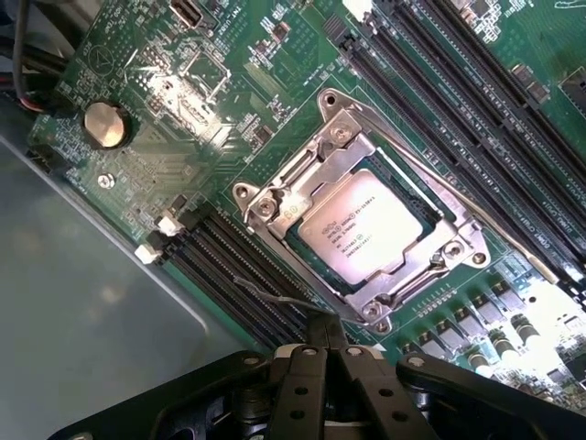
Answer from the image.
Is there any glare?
Yes, bright glare on parts of the board.

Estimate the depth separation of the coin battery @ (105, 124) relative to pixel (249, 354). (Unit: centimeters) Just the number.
5.4

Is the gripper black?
Yes, mostly black.

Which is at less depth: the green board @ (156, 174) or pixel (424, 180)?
pixel (424, 180)

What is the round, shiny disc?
It is a coin cell battery.

